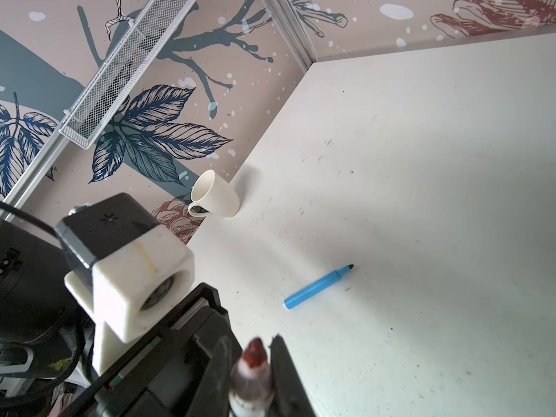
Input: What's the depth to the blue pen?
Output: roughly 35.2 cm
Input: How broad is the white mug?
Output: roughly 10.7 cm
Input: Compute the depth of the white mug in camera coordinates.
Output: roughly 53.7 cm
